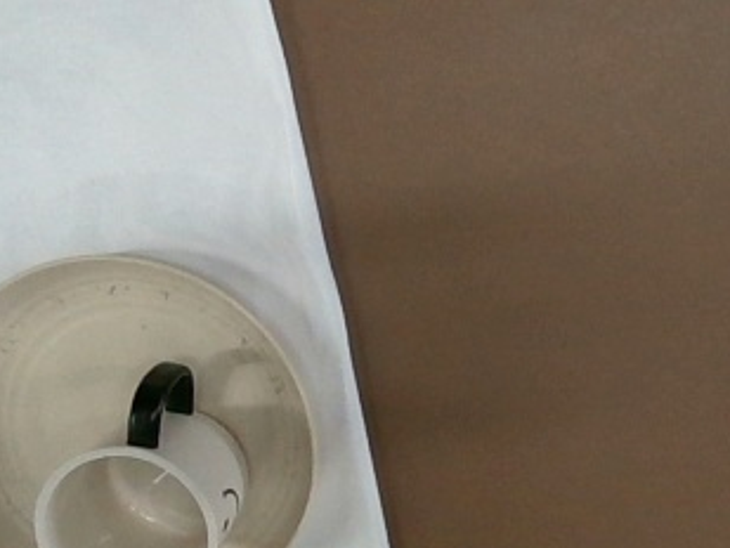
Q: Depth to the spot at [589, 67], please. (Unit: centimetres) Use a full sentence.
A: In camera coordinates, the spot at [589, 67] has a depth of 50.6 centimeters.
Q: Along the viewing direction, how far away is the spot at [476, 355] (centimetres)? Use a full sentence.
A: Seen from the camera, the spot at [476, 355] lies at a depth of 54.1 centimeters.
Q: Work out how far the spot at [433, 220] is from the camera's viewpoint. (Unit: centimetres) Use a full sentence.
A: The picture puts the spot at [433, 220] at a depth of 53.3 centimeters.
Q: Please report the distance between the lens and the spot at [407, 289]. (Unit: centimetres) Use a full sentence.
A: In camera coordinates, the spot at [407, 289] has a depth of 54.2 centimeters.
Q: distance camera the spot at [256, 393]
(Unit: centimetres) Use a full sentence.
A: The range from the camera to the spot at [256, 393] is 55.7 centimeters.
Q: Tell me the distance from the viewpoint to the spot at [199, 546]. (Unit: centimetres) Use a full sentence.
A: The picture puts the spot at [199, 546] at a depth of 57.0 centimeters.
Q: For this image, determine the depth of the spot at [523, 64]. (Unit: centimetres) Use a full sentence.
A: From the lens, the spot at [523, 64] is about 51.2 centimeters away.
